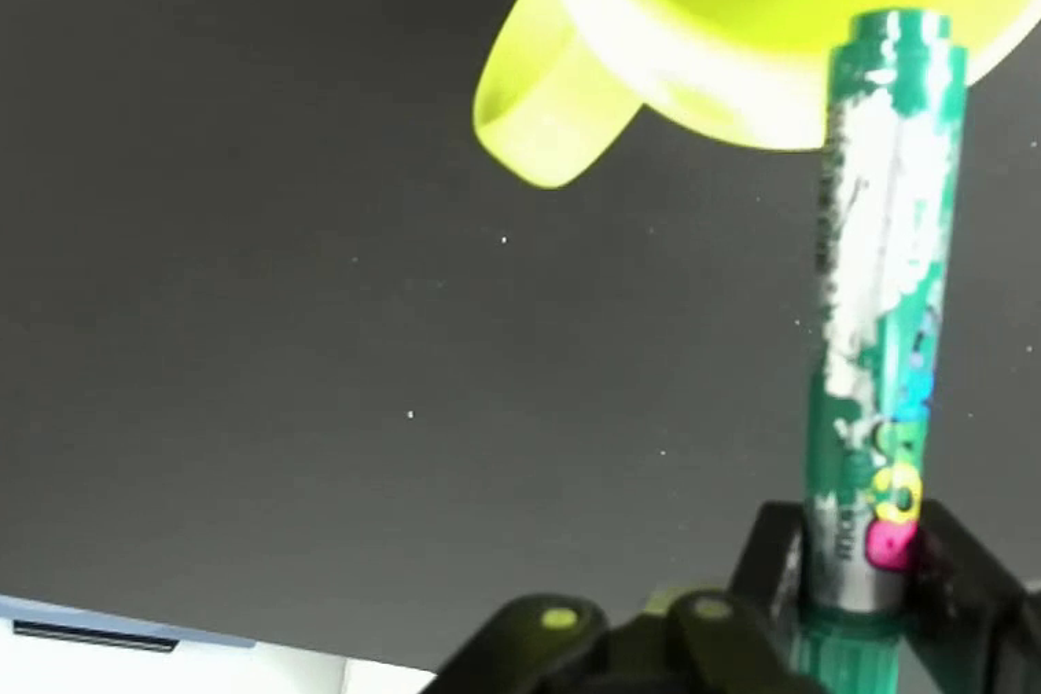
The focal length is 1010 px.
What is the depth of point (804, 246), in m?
0.29
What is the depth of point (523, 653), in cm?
11.6
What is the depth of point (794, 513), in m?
0.16
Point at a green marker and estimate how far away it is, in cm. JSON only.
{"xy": [896, 91], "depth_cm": 13.3}
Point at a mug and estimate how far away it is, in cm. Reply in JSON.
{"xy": [695, 33], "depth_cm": 18.0}
